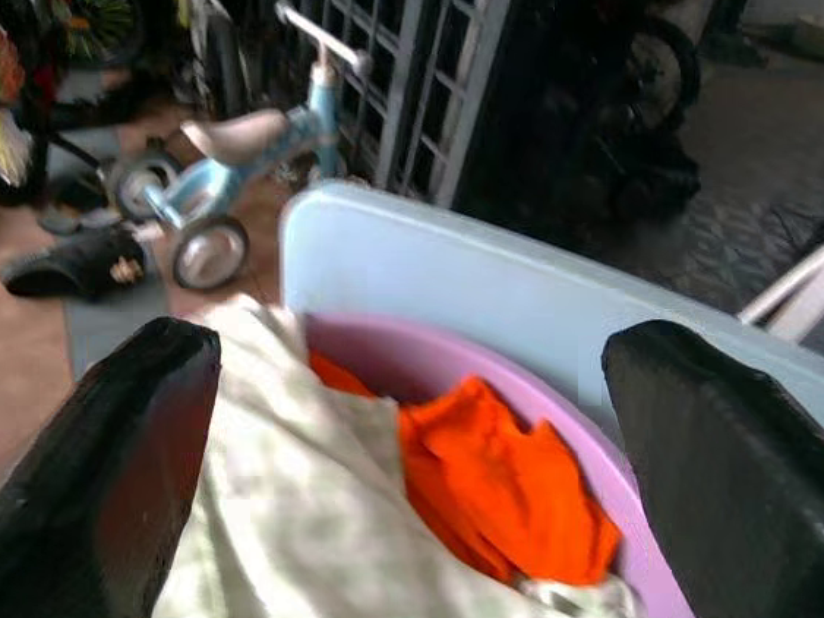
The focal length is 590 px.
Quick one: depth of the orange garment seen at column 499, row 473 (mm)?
332

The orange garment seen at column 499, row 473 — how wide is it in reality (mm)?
117

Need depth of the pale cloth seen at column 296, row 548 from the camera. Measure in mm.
267

